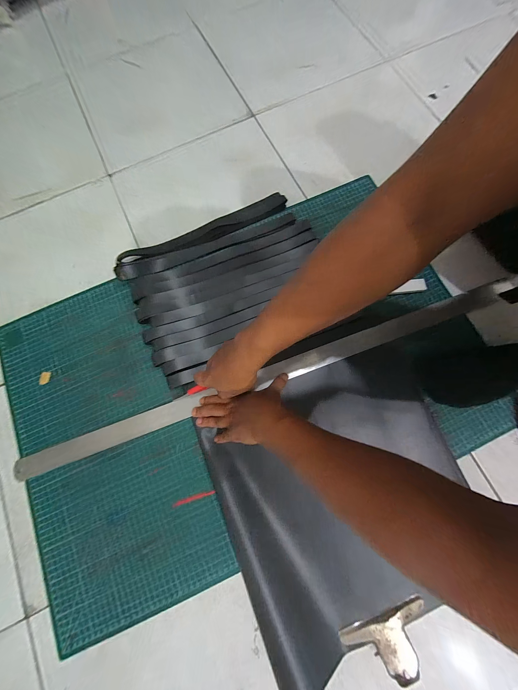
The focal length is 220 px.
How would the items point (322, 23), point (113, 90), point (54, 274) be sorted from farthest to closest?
point (322, 23)
point (113, 90)
point (54, 274)

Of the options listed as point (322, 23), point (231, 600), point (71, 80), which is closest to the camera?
point (231, 600)

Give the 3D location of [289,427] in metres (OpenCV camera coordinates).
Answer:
(0.035, 0.097, 0.256)

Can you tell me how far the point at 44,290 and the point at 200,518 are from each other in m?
0.56

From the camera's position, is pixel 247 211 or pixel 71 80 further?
pixel 71 80

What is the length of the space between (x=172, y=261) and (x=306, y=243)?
0.29m

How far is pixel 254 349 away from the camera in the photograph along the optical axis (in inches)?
10.77

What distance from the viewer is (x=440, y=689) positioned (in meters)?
0.35

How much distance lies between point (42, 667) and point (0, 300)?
0.65m

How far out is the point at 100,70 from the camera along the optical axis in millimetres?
619

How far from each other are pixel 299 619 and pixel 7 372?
672 millimetres

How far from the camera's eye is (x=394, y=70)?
0.60 m

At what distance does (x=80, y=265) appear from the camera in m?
0.49

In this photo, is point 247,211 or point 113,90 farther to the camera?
point 113,90

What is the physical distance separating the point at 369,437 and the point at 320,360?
0.528 feet

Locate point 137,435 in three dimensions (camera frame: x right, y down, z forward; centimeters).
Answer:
(-22.3, 16.5, 40.2)

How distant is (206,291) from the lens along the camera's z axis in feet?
1.51

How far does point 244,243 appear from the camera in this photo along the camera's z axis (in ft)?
1.60

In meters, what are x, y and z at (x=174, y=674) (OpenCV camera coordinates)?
(-0.130, 0.508, 0.339)

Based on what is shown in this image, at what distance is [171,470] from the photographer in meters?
0.41

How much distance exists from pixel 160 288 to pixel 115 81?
28.31 inches

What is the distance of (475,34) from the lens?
23.76 inches

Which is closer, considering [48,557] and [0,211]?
[48,557]
